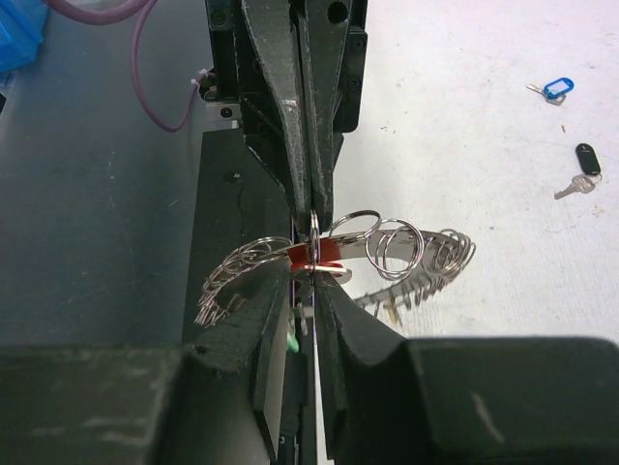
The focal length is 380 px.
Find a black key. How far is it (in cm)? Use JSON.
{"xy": [590, 165], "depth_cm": 47.5}
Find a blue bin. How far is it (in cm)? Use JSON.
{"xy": [22, 16], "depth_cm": 65.8}
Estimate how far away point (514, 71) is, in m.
0.56
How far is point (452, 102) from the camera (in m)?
0.55
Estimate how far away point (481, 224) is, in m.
0.46
